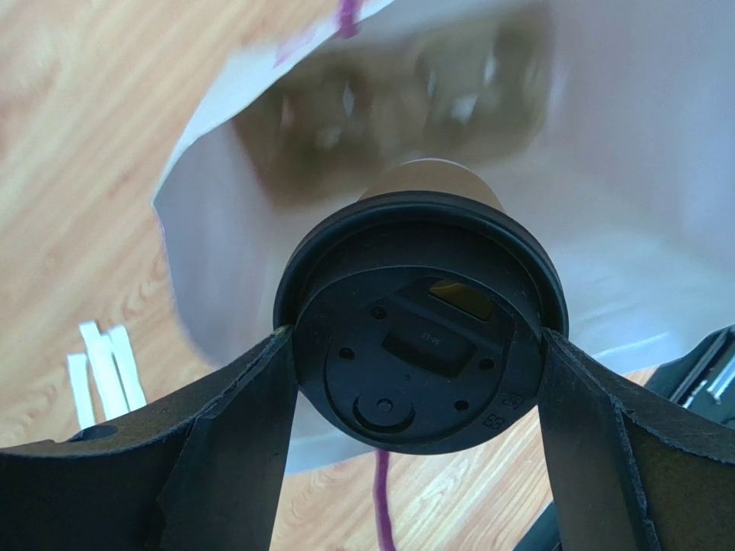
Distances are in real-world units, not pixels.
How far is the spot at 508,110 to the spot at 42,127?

Approximately 36.7 cm.

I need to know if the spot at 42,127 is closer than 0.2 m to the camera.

No

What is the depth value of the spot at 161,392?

It's roughly 41.8 cm from the lens.

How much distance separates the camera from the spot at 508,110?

Its depth is about 37.6 cm.

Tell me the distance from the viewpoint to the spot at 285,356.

Close to 13.0 cm.

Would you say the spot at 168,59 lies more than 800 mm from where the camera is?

No

